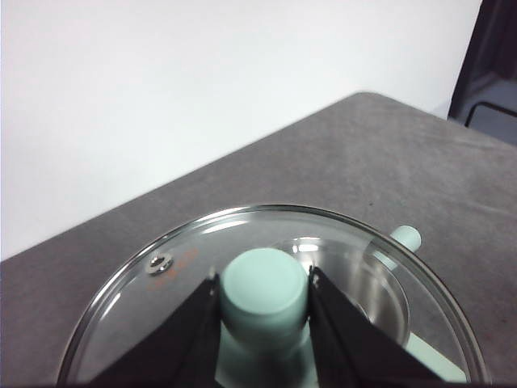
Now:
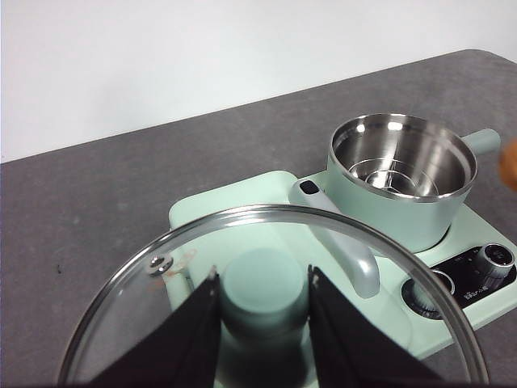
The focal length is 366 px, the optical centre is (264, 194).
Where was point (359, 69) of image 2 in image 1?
[255, 133]
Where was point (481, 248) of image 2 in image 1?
out of view
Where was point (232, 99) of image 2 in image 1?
[113, 199]
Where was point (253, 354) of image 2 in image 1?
moved
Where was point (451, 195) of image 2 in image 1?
hidden
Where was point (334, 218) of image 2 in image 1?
moved
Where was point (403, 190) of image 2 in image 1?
hidden
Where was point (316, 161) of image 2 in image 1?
hidden
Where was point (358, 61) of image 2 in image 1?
[252, 126]
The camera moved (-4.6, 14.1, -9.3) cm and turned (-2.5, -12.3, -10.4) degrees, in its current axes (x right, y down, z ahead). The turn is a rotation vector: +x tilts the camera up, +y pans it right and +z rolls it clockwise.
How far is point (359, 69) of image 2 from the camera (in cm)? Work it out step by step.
In image 1: (255, 133)
Lens distortion: small
Corrected for the turn = (255, 133) rotated by (2.5, 12.3, 10.4) degrees = (347, 122)
Shift in y = 122 − 69 = 53 px
Pixels from centre = 122 − 194 = -72 px
Depth = (focal length × move down − pixels from centre × move ahead) / shift = (366 × 14.1 − (-72) × (-9.3)) / 53 = (5160.6 − 669.6) / 53 = 4491 / 53 = 84.7 cm
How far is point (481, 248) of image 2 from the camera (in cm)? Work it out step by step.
In image 1: out of view, so can't triangulate
Depth by eye ≈ 39.7 cm
